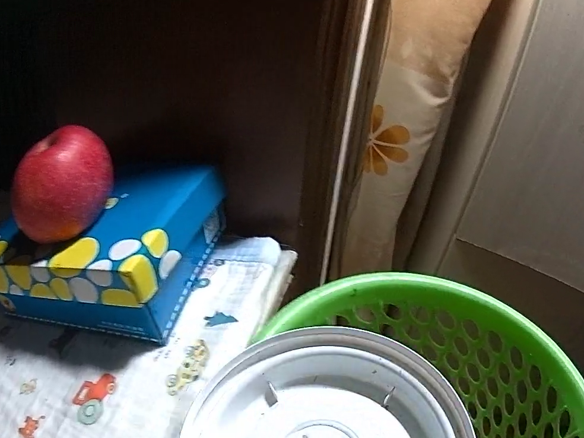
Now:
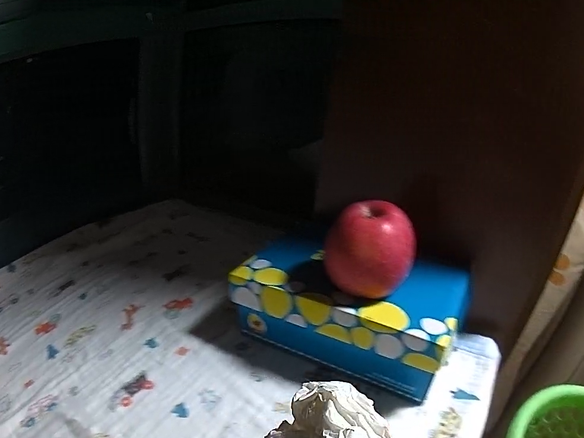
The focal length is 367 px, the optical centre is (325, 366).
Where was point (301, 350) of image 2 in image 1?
[44, 317]
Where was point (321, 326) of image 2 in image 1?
[31, 289]
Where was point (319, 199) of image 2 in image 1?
hidden
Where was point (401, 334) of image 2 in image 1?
[85, 272]
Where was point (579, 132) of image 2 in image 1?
out of view
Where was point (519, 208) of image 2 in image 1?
[254, 68]
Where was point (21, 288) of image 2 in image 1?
out of view
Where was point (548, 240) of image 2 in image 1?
[305, 94]
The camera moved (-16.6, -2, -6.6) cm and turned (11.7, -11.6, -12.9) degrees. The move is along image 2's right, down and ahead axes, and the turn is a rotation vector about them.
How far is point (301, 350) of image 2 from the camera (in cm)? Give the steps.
Match in image 1: (44, 317)
Lens distortion: too large to triangulate
Estimated depth: about 38.3 cm
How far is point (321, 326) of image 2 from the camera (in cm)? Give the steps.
Match in image 1: (31, 289)
Lens distortion: too large to triangulate
Estimated depth: about 33.7 cm
